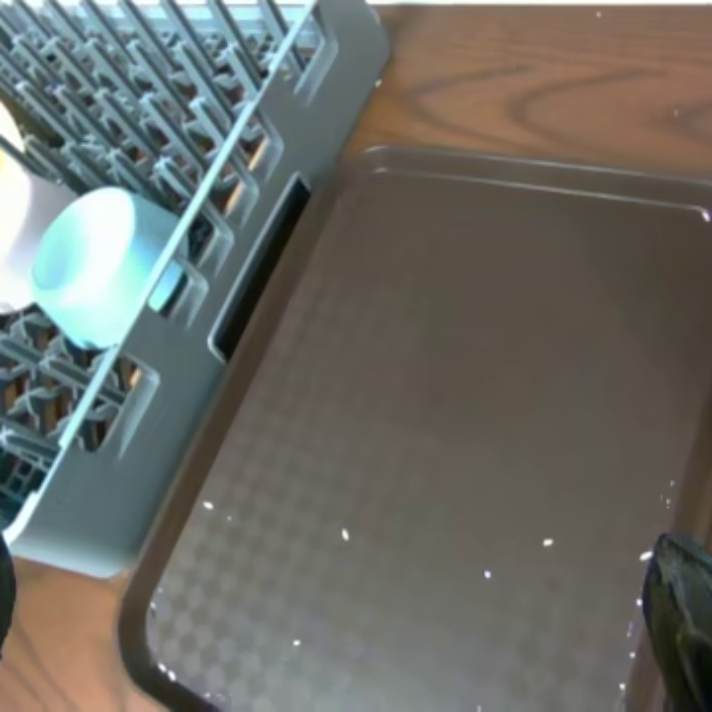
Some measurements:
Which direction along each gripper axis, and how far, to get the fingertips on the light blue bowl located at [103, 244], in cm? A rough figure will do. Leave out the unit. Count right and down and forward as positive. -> [-14, 4, 34]
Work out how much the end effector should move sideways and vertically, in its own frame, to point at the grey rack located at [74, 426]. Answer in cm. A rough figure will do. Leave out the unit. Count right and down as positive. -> [-14, 12]
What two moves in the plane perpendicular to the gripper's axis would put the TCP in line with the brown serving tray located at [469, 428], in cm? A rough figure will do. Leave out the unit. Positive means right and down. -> [9, 13]
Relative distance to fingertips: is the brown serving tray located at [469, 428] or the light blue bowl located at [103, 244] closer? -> brown serving tray
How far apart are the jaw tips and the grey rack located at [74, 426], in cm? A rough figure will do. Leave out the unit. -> 31
